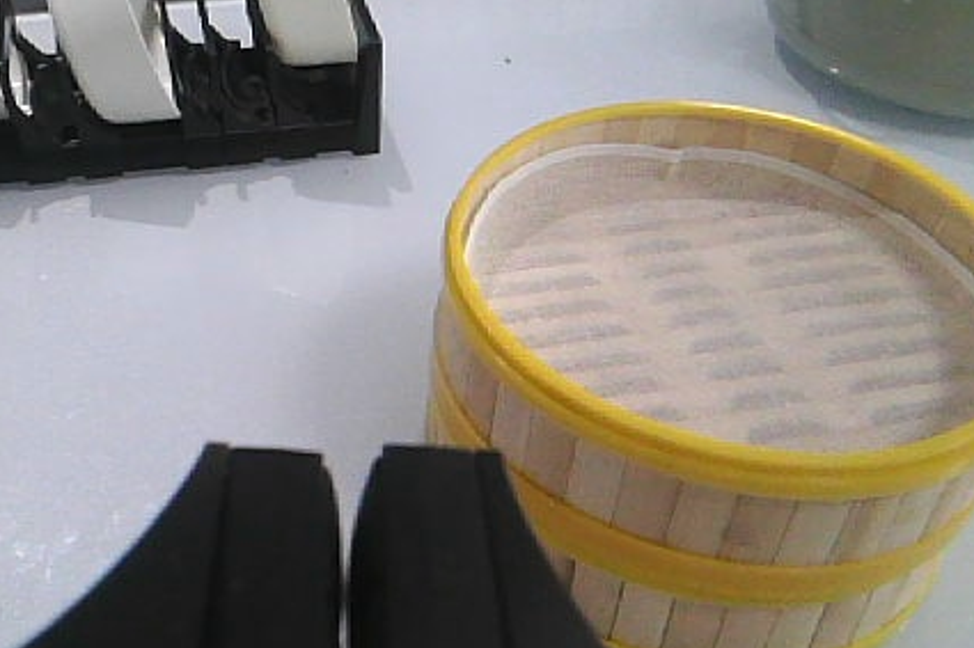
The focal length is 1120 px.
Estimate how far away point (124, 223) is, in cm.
65.4
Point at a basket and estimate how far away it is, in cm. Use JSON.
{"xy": [745, 349], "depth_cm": 43.9}
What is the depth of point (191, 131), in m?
0.684
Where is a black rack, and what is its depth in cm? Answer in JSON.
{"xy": [250, 108], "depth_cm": 71.1}
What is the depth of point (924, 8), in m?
0.680
